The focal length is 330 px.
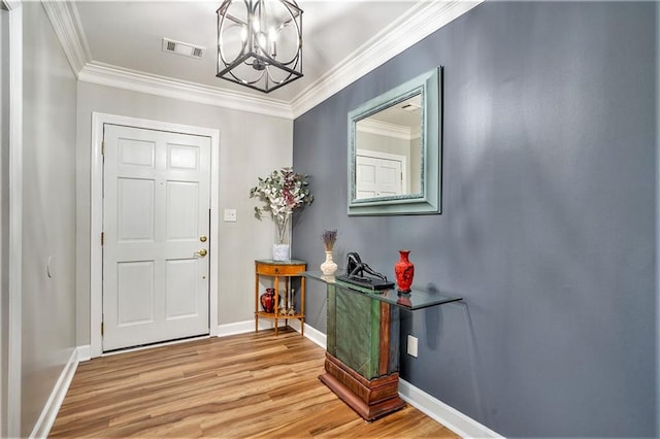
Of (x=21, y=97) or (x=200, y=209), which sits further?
(x=200, y=209)

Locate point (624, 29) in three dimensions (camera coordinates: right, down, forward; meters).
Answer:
(1.11, -0.72, 1.24)

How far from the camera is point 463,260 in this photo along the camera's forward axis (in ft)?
6.00

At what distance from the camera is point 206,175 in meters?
3.31

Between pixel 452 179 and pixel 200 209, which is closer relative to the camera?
pixel 452 179

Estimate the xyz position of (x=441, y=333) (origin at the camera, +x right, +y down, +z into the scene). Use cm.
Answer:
(67, 68, 195)

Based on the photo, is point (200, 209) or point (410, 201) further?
point (200, 209)

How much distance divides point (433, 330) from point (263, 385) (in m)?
1.28

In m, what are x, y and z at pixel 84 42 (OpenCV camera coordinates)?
(-1.84, -1.33, 2.45)

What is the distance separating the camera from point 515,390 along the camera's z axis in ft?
5.16

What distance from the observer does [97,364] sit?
8.83ft

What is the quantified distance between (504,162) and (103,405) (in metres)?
2.79

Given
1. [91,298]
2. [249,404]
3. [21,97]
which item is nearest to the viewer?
[21,97]

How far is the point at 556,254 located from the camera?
4.68 feet

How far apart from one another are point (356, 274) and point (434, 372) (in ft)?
2.48

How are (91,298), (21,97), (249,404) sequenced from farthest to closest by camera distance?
(91,298) > (249,404) > (21,97)

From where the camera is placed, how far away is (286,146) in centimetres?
377

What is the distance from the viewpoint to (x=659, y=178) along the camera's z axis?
1.14 m

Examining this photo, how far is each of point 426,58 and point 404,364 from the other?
6.56 ft

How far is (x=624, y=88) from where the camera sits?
1.23 m

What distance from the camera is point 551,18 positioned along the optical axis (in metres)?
1.45

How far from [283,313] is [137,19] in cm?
276

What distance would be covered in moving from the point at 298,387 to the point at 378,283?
3.28ft
